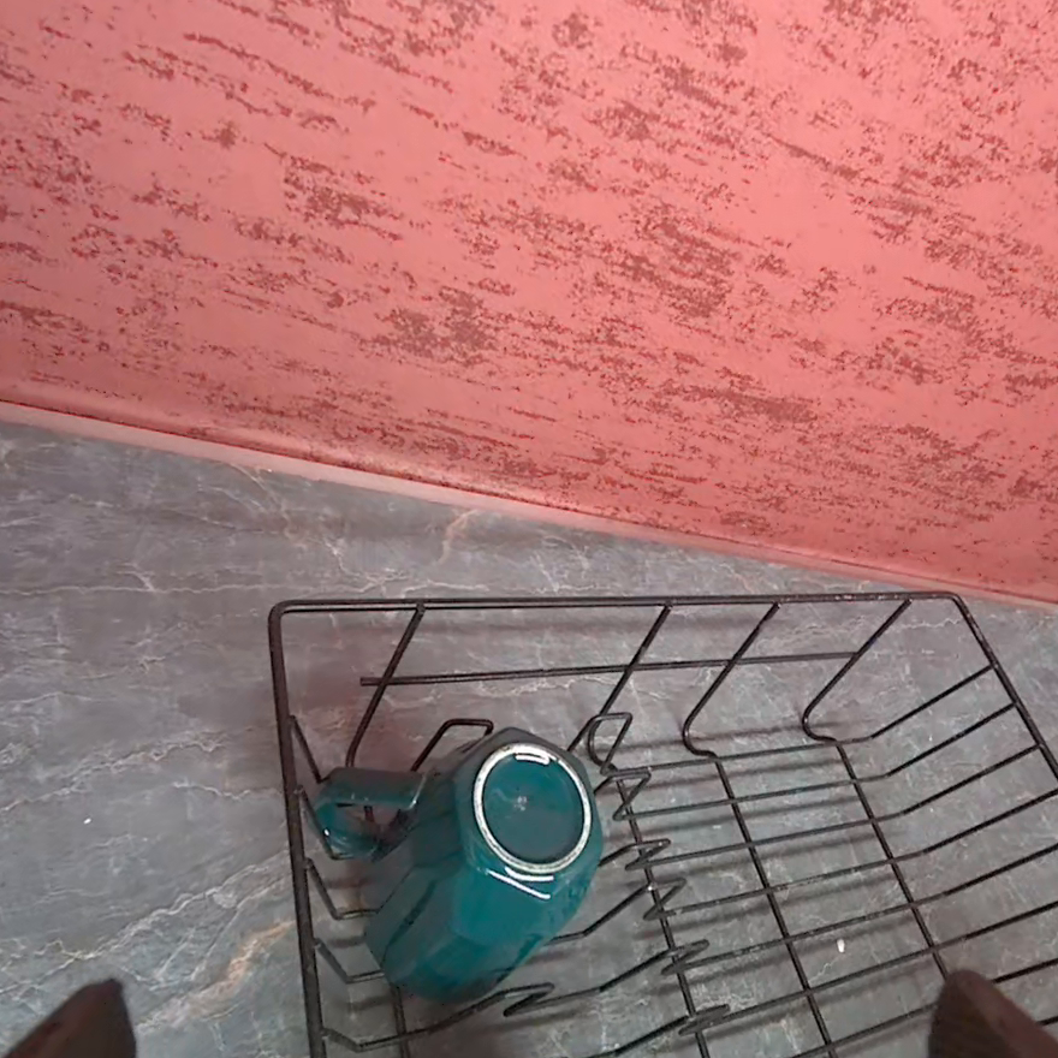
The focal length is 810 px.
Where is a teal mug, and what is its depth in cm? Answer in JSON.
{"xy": [479, 832], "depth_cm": 29.0}
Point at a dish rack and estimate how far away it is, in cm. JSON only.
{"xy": [855, 838], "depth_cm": 54.9}
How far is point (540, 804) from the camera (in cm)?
30.5
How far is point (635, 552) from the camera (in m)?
0.616
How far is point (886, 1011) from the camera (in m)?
0.484
